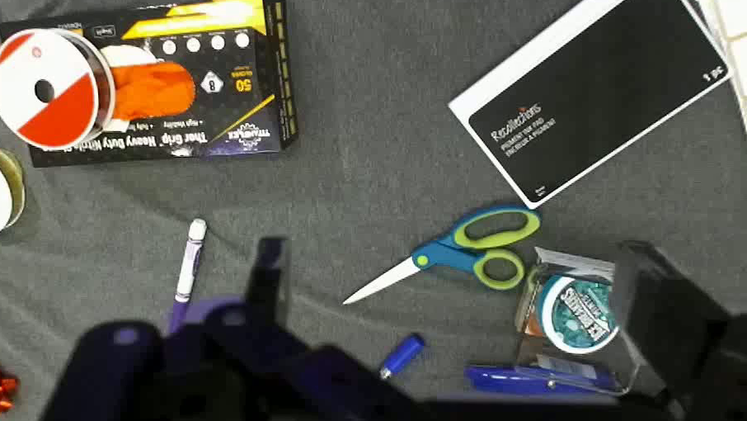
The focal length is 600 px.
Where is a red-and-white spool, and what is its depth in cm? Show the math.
Location: (53, 81)
Opposite edges: (53, 29), (53, 149)
Apparent span = 149 - 29 = 120 px
True span ≈ 10.0 cm
Depth = focal length × true span / apparent span = 600 × 10.0 / 120 = 50.0 cm
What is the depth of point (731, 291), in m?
0.563
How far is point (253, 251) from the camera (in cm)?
61.7
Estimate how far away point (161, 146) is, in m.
0.534
